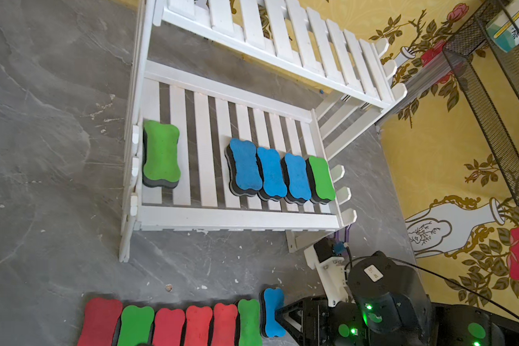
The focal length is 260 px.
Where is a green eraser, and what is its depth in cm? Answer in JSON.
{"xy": [160, 134], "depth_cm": 29.2}
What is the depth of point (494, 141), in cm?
61.9
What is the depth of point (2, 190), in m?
0.324
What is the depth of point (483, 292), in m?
0.648
